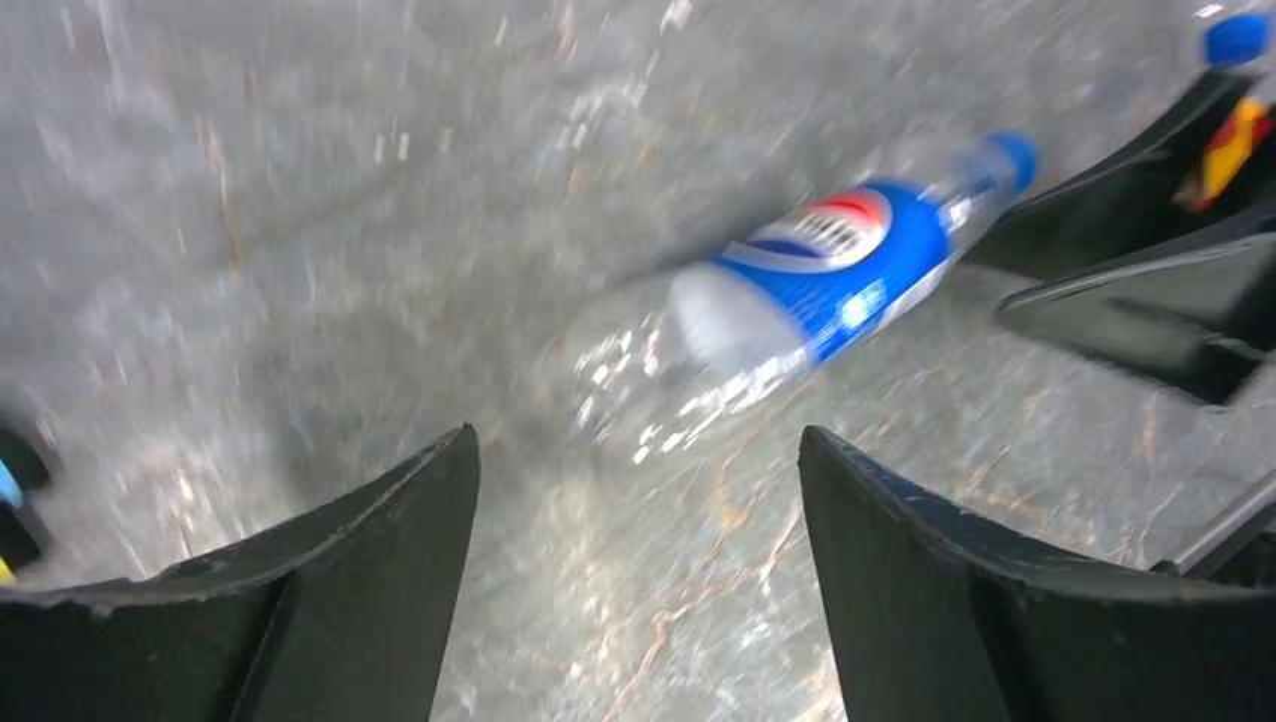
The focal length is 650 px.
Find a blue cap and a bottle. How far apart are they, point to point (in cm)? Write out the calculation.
Blue cap: pixel (1237, 38), depth ≈ 38.9 cm
Bottle: pixel (710, 346), depth ≈ 19.0 cm
Difference across the image ≈ 38.6 cm
Depth difference = 38.9 - 19.0 = 19.9 cm
Distance = √(difference across the image² + depth difference²) = √(38.6² + 19.9²) = 43.4 cm
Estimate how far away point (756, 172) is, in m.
0.267
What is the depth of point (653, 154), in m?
0.246
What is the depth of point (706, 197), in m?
0.255
